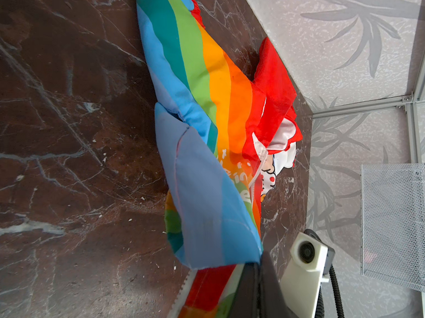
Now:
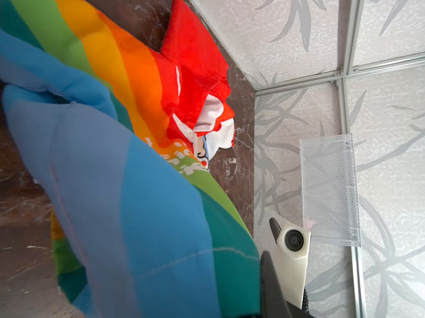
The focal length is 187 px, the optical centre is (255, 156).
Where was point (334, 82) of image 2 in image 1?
[402, 107]
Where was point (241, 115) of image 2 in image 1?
[302, 136]
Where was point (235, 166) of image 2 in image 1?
[293, 185]
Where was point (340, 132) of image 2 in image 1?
[408, 161]
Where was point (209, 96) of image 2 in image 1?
[284, 119]
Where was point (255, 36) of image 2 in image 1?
[320, 64]
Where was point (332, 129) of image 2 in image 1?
[398, 156]
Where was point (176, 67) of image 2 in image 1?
[264, 95]
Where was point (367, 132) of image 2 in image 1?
out of view
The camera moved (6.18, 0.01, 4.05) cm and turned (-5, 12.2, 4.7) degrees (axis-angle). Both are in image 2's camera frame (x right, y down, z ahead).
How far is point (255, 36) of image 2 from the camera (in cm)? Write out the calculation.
Same point in image 1: (320, 64)
Lens distortion: small, but non-square pixels can throw off triangulation
Estimated depth ≈ 60.7 cm
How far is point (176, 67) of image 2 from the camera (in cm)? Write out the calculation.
Same point in image 1: (264, 95)
Lens distortion: small, but non-square pixels can throw off triangulation
Estimated depth ≈ 31.8 cm
